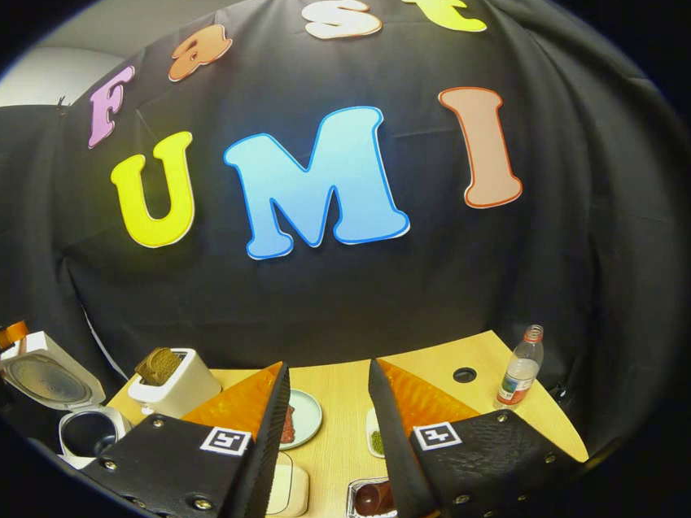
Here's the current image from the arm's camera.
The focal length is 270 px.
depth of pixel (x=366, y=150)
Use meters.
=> 0.453 meters
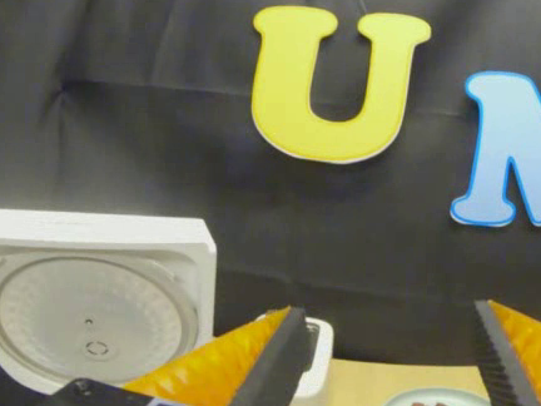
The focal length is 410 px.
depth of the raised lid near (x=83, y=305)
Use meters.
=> 0.345 meters
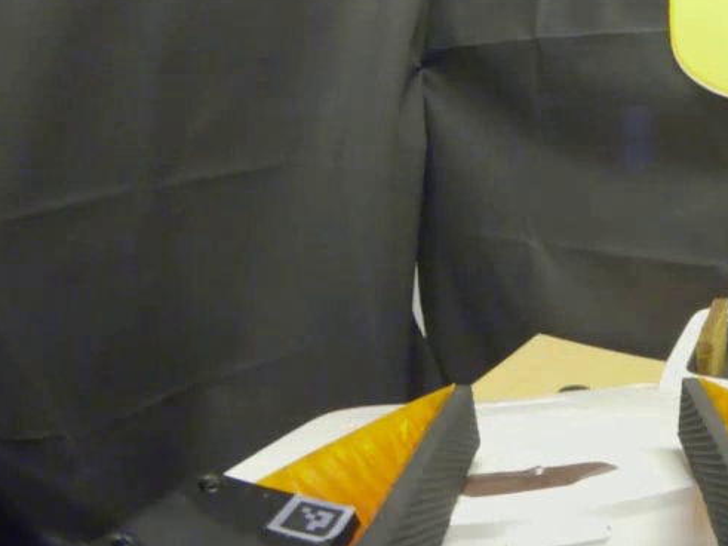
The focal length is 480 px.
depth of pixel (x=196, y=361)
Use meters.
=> 0.850 meters
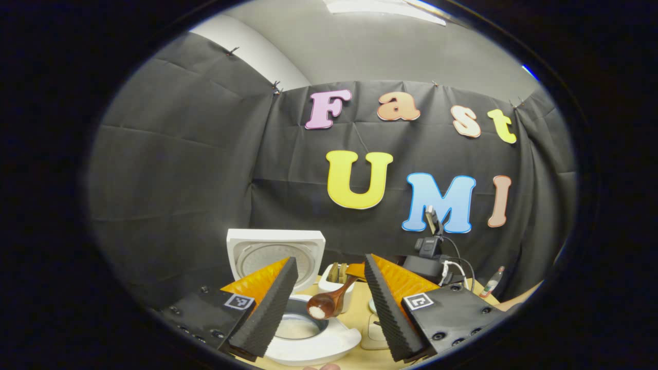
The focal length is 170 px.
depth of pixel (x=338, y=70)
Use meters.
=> 2.061 meters
